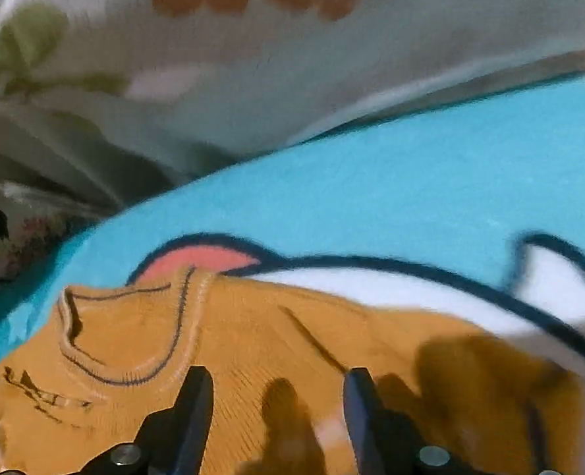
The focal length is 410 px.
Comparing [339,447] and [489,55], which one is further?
[489,55]

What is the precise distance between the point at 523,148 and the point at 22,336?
1.367ft

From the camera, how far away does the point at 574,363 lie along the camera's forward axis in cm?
11.7

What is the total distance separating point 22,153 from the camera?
0.29 m

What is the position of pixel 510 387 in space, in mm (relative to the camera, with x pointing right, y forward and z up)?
(73, 114, -48)

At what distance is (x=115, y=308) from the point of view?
236 mm

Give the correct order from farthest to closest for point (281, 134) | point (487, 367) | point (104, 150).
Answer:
1. point (104, 150)
2. point (281, 134)
3. point (487, 367)

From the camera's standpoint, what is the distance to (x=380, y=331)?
14.8cm

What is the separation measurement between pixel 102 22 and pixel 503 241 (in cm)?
18.9

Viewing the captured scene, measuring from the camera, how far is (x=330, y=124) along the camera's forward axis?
21.2 centimetres

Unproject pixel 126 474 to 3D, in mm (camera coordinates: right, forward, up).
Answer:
(-33, 67, -47)

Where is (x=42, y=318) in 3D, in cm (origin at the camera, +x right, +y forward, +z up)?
(-22.3, 30.7, -6.9)

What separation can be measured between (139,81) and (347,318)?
0.479 feet

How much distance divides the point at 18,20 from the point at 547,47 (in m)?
0.24

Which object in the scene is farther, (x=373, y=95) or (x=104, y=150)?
(x=104, y=150)

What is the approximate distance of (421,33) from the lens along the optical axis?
0.15 meters

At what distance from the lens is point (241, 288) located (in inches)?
7.34

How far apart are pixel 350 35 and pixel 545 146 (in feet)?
0.33

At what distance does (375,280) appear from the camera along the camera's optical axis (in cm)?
17.4

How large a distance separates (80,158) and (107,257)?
94 mm

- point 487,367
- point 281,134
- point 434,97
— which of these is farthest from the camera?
point 281,134

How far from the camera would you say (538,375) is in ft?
0.38

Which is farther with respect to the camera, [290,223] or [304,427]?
[290,223]
